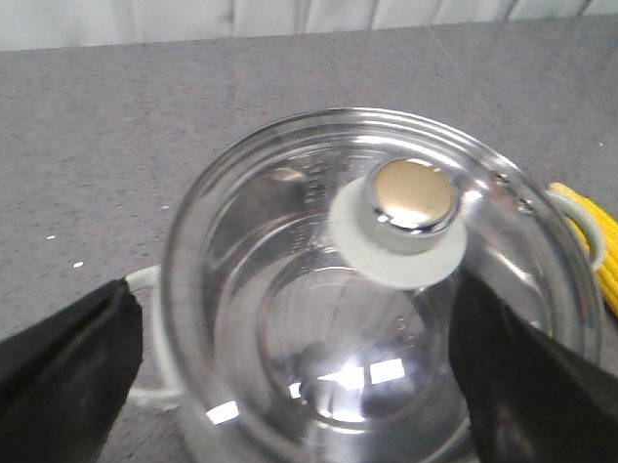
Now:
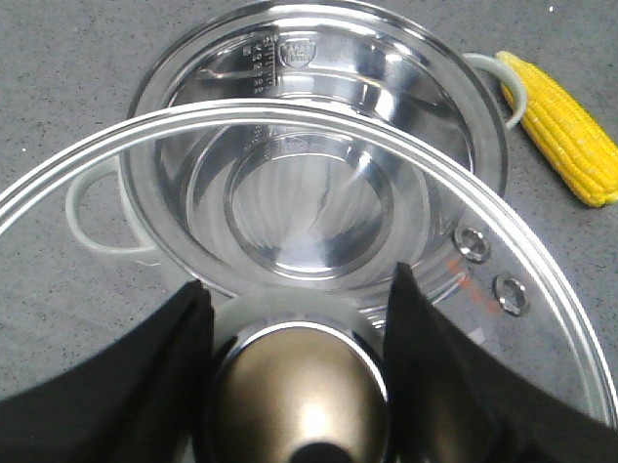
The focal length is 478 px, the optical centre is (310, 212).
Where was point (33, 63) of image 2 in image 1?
[80, 148]
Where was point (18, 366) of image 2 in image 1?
out of view
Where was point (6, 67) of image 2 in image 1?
[52, 149]
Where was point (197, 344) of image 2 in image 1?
on the gripper
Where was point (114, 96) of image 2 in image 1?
[157, 188]
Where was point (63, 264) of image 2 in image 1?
hidden
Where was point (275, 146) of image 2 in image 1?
[323, 261]
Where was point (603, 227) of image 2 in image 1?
out of view
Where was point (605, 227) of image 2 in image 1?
out of view
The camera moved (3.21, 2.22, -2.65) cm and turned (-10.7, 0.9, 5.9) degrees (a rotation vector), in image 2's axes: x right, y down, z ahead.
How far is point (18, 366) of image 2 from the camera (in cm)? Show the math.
In image 1: out of view, so can't triangulate
Depth ≈ 35.1 cm
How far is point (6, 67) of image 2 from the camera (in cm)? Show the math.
In image 1: (52, 149)
Lens distortion: small
With the camera's turn undone = (52, 149) rotated by (10.7, -0.9, -5.9) degrees = (22, 83)
Parallax in x = 22 − 6 = 16 px
Pixels from centre = 22 − 310 = -288 px
Depth = (focal length × move right − pixels from centre × move ahead) / parallax = (478 × 3.21 − (-288) × (-2.65)) / 16 = (1534.38 − 763.2) / 16 = 771.18 / 16 = 48.2 cm
